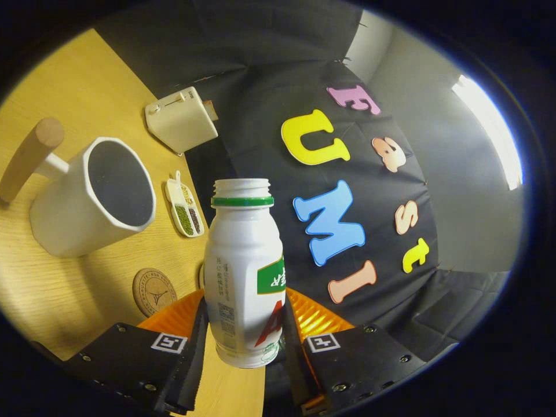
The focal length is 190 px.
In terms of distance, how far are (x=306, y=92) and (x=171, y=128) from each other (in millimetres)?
685

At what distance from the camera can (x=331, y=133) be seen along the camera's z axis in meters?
0.778

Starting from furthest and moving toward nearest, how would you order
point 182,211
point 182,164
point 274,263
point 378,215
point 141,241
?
point 378,215 > point 182,164 > point 182,211 > point 141,241 > point 274,263

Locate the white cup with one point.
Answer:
(96, 196)

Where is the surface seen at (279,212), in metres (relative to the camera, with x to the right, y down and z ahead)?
(0.006, 0.020, 0.756)

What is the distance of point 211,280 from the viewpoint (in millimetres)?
98

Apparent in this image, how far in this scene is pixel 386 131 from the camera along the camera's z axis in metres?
0.809

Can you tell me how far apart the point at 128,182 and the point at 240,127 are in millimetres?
703

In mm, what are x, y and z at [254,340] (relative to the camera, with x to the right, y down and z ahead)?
(-11, 101, 97)

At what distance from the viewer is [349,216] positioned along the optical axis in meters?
0.785

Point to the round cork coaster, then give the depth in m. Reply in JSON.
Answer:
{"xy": [153, 291], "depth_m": 0.195}

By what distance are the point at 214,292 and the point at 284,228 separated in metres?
0.665

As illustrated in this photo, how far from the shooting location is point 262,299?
0.320ft

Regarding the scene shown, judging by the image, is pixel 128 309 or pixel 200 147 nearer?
pixel 128 309

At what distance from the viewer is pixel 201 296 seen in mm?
114

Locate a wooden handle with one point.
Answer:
(30,160)

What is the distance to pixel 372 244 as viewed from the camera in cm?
79.8

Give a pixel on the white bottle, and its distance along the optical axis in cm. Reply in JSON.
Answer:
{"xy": [244, 272], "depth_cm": 9.1}

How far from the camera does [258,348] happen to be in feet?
0.326

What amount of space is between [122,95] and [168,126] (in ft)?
0.608

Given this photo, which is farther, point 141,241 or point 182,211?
point 182,211

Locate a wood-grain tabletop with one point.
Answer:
(65, 289)
